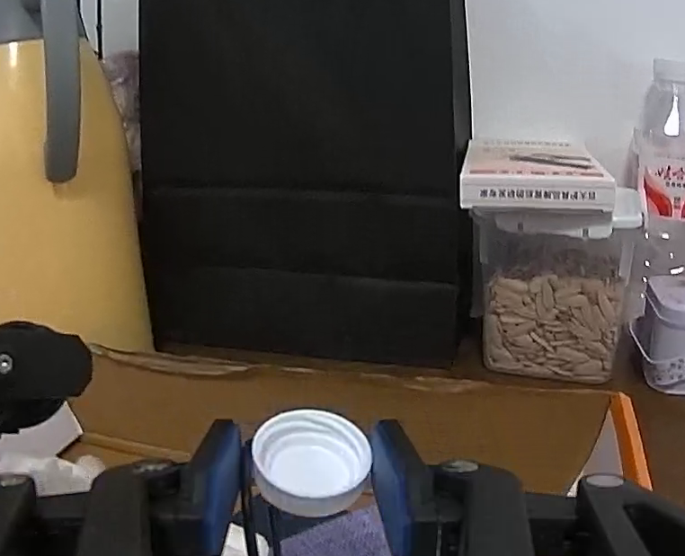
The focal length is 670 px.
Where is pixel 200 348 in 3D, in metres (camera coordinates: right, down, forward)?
(-0.115, 0.058, 0.535)

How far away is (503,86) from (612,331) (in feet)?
0.738

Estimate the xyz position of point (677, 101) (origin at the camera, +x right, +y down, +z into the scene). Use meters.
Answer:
(0.262, -0.136, 0.463)

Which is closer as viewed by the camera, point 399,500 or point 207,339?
point 399,500

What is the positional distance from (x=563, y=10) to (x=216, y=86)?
0.287m

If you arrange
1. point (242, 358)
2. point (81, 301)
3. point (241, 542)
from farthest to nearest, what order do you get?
point (242, 358) > point (81, 301) > point (241, 542)

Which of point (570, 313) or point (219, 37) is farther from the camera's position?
point (219, 37)

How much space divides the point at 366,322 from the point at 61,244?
0.733 ft

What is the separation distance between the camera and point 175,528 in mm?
89

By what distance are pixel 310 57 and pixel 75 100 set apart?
175 millimetres

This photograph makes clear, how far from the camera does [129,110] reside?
1.710ft

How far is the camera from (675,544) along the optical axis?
75 millimetres

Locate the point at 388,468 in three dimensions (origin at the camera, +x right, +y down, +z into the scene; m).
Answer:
(0.008, 0.033, 0.113)

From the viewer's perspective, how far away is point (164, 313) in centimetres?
54.8

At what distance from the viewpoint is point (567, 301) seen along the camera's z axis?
43.2cm

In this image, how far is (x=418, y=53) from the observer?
0.426m

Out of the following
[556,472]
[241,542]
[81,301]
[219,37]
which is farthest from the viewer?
[219,37]

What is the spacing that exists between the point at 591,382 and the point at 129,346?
32.8 cm

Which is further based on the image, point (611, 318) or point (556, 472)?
point (611, 318)

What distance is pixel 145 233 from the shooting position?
53.3 centimetres

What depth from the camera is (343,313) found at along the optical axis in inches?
19.54

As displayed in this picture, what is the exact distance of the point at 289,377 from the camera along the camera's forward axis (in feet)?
1.083

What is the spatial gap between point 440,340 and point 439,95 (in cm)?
17.3
